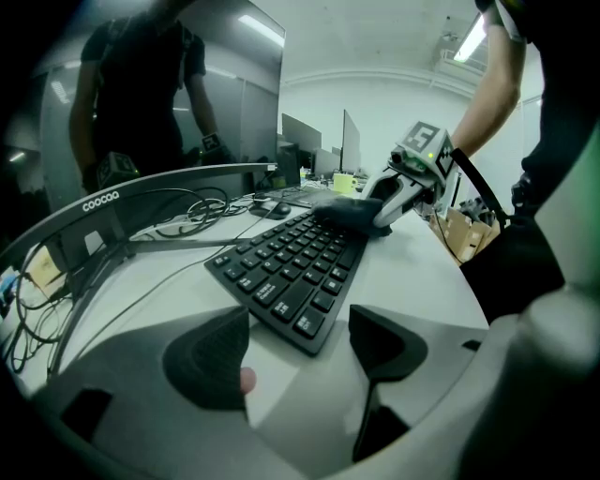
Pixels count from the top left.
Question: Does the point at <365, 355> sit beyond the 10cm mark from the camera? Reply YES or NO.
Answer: NO

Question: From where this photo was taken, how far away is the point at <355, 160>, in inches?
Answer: 40in

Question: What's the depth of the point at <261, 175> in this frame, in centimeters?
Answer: 48cm

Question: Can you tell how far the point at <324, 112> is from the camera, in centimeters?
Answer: 234cm

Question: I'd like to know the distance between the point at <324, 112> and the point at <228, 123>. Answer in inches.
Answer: 130in

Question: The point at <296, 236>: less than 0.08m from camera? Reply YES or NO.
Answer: NO

